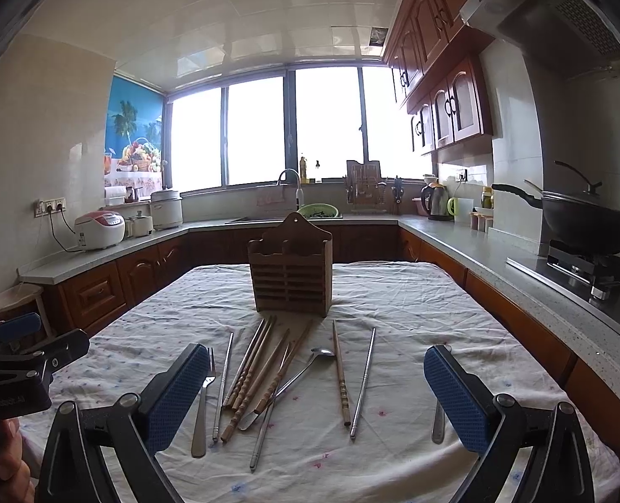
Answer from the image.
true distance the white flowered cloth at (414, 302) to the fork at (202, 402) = 17in
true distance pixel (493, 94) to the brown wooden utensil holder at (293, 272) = 44in
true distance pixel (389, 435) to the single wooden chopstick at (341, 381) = 4in
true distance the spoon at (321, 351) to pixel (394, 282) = 14in
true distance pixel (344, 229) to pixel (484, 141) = 38in
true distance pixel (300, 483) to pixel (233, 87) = 113in
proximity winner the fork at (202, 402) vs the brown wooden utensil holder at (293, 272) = the fork
